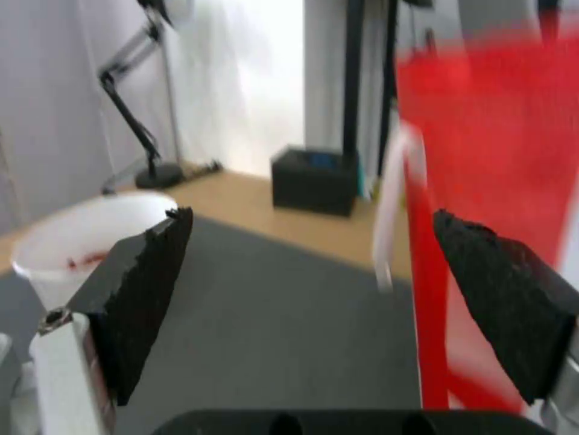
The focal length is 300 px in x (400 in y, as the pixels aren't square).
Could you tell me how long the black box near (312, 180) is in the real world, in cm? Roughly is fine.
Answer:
21
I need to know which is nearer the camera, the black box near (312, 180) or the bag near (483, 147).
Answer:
bag
